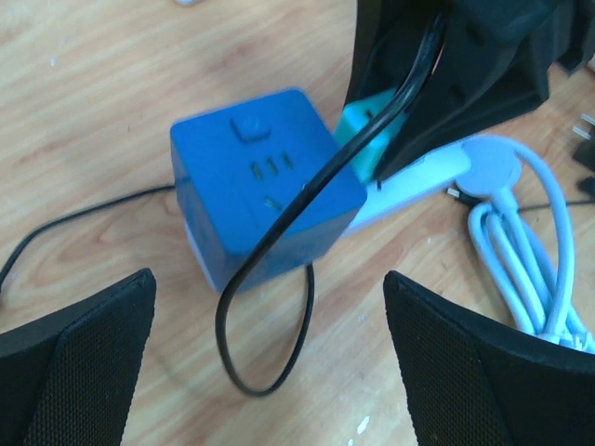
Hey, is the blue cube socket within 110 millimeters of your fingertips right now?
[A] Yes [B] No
A
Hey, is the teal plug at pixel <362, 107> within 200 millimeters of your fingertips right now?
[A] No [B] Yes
B
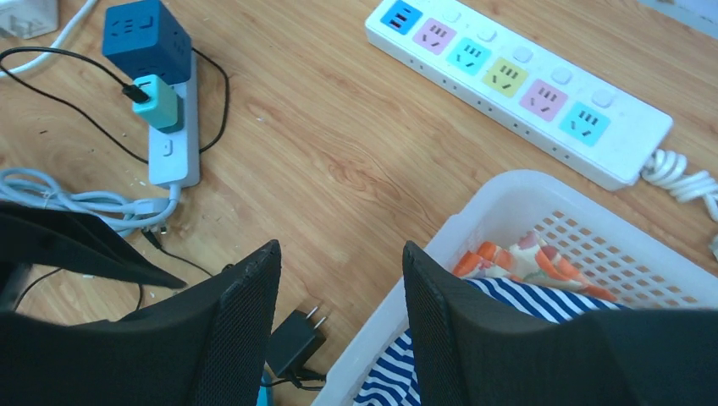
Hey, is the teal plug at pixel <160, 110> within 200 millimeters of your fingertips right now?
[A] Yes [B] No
B
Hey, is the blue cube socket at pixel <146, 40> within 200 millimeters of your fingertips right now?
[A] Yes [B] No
B
